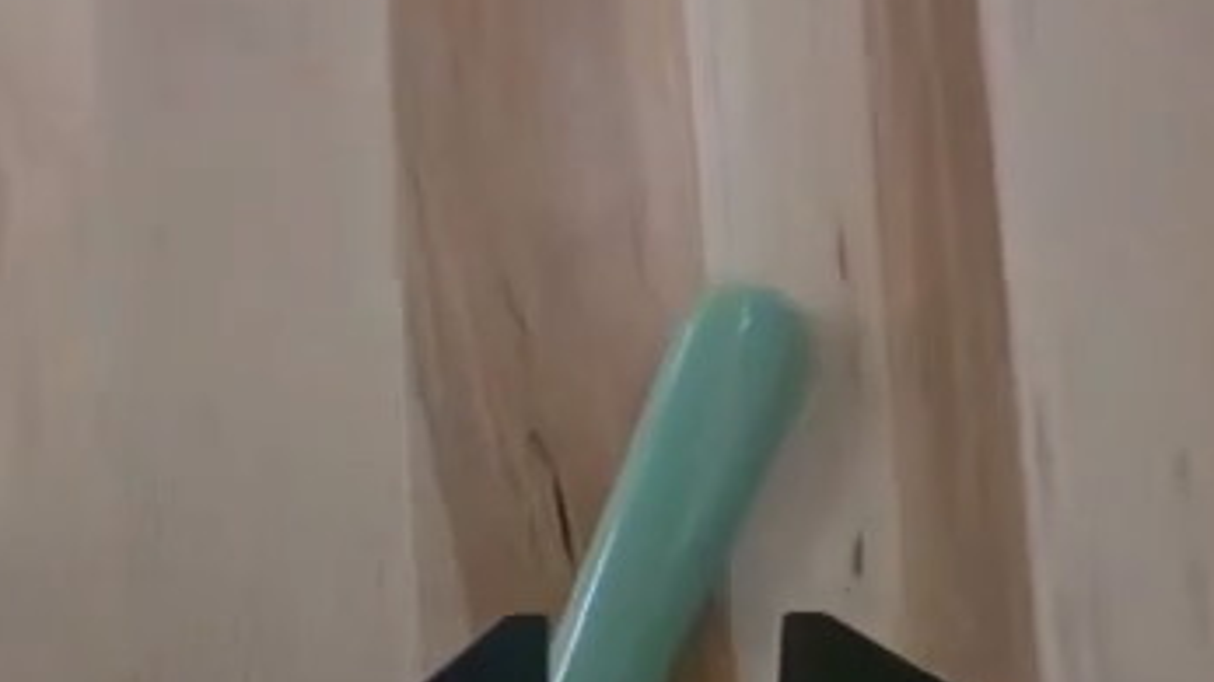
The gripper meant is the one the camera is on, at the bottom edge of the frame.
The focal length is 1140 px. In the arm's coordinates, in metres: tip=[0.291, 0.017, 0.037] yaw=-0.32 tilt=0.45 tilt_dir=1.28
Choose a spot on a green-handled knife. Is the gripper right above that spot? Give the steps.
Green-handled knife: at (641, 575)
Spot straight below the gripper: (659, 644)
Offset right in the image ≈ -0.002 m
Offset up in the image ≈ 0.010 m
Image right, in the arm's axes = (cos(yaw), sin(yaw)) = (cos(-0.32), sin(-0.32)) = (0.949, -0.315)
Image up, in the arm's axes = (-sin(yaw), cos(yaw)) = (0.315, 0.949)
Move = offset right · image right + offset up · image up = -0.002 · (0.949, -0.315) + 0.010 · (0.315, 0.949) = (0.001, 0.010) m
Goal = tip + move = (0.291, 0.017) + (0.001, 0.010) = (0.292, 0.027) m
Length of the move = √(0.001² + 0.010²) = 0.010 m
Lined up (within 0.02 m)? 0.010 < 0.02, so yes
